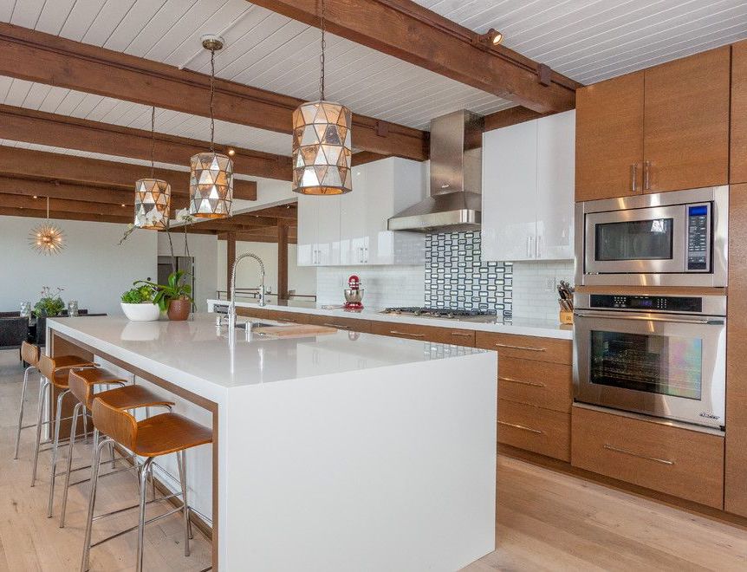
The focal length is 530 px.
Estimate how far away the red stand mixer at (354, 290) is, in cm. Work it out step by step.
Edges: (353, 274), (353, 310)
True size ≈ 36.8 cm
Size in pixels = 310 - 274 = 36 px
Distance = focal length · true size / size in pixels = 530 · 36.8 / 36 = 541.8 cm
